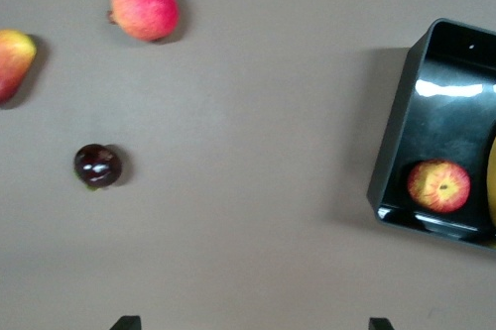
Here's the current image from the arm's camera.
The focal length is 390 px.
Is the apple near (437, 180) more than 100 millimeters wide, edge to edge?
No.
